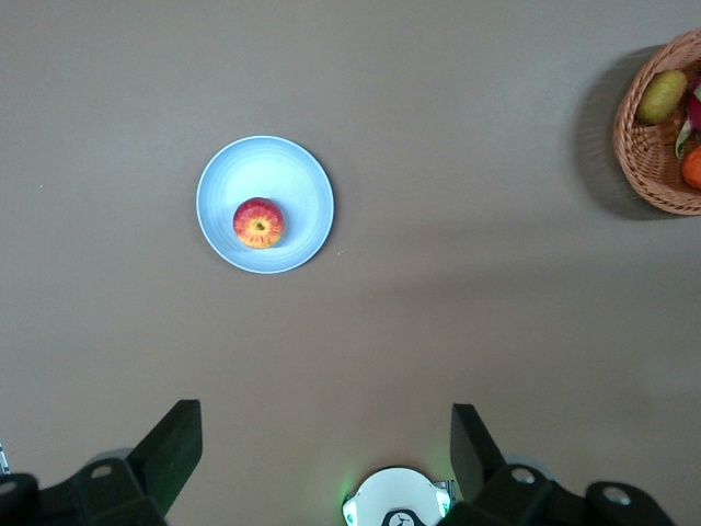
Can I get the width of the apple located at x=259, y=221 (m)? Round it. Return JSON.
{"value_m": 0.07}
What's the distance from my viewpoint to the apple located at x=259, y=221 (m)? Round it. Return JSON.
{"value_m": 0.58}
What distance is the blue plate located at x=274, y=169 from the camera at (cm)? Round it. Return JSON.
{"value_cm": 62}
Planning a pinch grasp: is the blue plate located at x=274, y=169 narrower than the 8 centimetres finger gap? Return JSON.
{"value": false}
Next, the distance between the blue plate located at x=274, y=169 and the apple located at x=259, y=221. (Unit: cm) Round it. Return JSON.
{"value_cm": 9}
